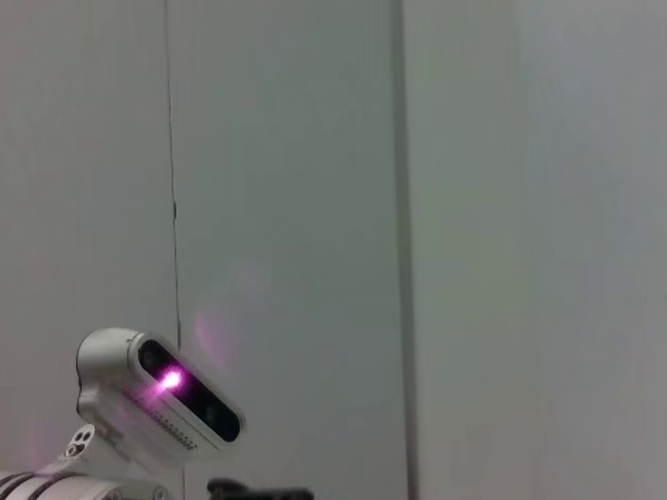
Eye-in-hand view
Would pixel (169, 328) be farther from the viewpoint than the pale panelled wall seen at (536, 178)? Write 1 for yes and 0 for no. 1
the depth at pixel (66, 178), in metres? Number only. 1.44
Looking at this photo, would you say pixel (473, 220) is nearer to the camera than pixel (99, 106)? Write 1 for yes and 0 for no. 1
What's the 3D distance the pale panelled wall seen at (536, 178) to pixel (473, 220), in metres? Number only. 0.20
